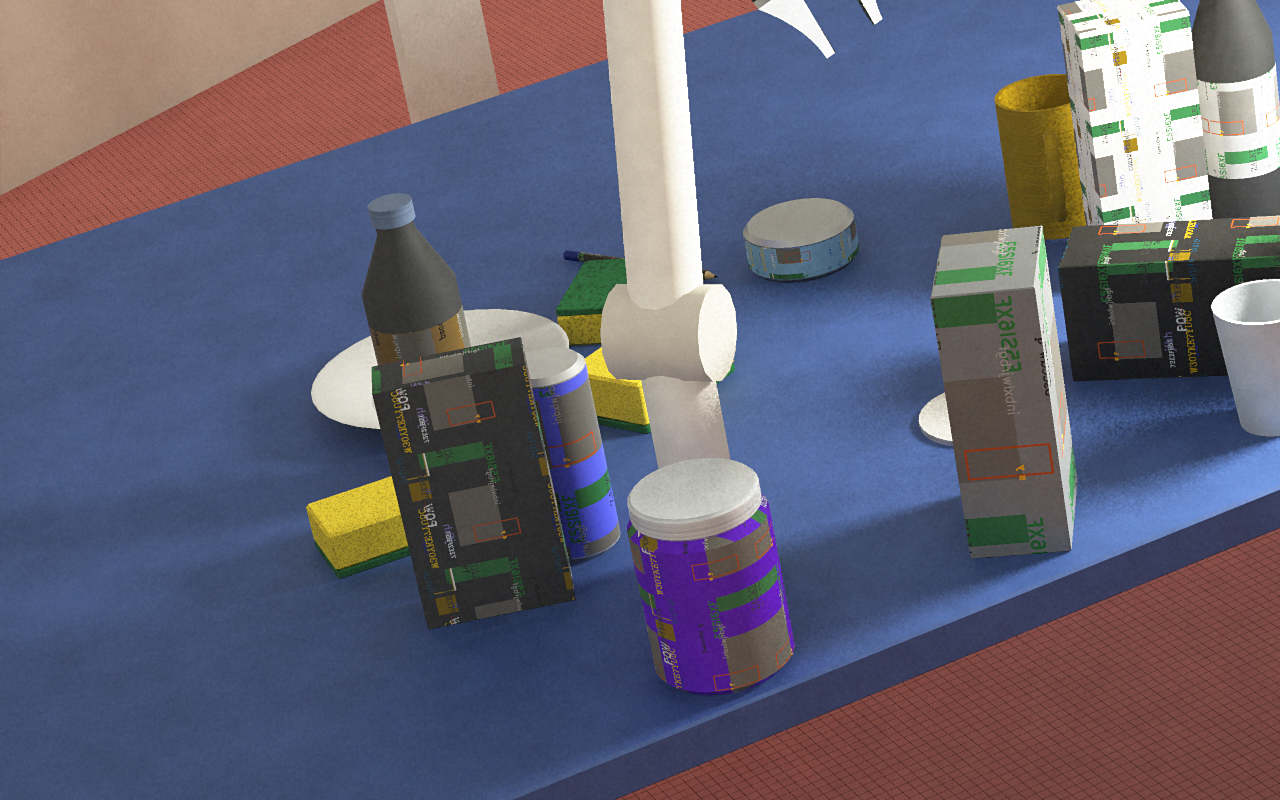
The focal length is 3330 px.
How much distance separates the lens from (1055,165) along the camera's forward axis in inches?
95.60

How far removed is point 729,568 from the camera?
1946 mm

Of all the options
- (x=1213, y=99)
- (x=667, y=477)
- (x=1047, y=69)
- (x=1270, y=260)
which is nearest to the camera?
(x=667, y=477)

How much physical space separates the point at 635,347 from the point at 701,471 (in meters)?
0.092

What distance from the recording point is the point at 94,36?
5340mm

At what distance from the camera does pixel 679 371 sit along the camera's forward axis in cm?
202.2

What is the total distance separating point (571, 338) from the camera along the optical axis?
2.470 metres

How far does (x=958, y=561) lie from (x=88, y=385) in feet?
2.624

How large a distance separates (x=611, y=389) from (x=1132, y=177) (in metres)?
0.399

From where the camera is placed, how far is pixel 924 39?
292.1 cm

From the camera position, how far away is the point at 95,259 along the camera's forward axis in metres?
2.804

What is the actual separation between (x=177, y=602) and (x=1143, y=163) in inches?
29.14

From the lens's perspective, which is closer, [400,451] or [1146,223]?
[400,451]

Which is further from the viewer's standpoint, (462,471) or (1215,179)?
(1215,179)

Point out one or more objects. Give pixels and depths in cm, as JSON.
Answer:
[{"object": "box", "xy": [1005, 392], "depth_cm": 202.3}]

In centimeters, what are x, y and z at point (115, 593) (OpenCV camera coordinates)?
(-35.3, 13.0, 224.7)

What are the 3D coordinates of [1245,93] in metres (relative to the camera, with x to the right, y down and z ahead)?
(0.436, -0.221, 2.401)

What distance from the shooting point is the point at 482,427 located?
6.779 ft
